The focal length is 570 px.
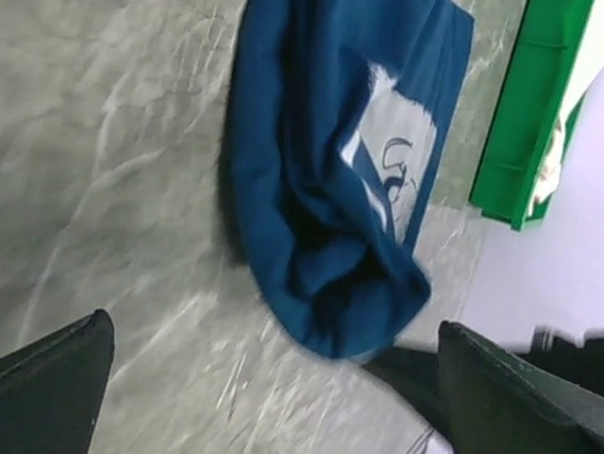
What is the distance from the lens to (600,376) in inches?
7.31

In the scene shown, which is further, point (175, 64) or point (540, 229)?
point (540, 229)

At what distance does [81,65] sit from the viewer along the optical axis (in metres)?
0.15

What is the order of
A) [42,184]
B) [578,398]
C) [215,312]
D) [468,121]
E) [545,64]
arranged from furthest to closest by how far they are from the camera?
[545,64] > [468,121] > [215,312] > [42,184] > [578,398]

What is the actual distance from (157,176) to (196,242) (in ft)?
0.12

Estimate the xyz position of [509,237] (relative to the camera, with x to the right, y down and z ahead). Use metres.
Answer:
(0.301, 0.016, 0.827)

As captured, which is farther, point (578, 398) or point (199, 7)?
point (199, 7)

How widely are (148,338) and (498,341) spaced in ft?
2.39

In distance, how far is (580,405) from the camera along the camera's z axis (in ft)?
0.29

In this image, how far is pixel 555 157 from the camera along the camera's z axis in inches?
24.82

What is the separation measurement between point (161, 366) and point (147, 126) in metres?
0.10

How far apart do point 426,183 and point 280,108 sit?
0.595 ft

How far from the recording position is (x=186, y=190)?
0.679ft

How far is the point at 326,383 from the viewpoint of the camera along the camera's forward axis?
396 mm

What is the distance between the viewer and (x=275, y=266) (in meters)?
0.21

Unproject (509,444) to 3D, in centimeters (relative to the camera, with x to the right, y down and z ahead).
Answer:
(3.6, 3.8, 9.7)

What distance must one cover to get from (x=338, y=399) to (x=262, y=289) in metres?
0.24

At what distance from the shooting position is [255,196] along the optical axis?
0.696ft

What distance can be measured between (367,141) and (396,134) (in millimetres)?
39

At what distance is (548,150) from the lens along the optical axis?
0.59 metres

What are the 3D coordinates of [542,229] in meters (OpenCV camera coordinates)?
(0.341, 0.005, 0.807)

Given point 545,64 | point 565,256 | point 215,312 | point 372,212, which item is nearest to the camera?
point 372,212
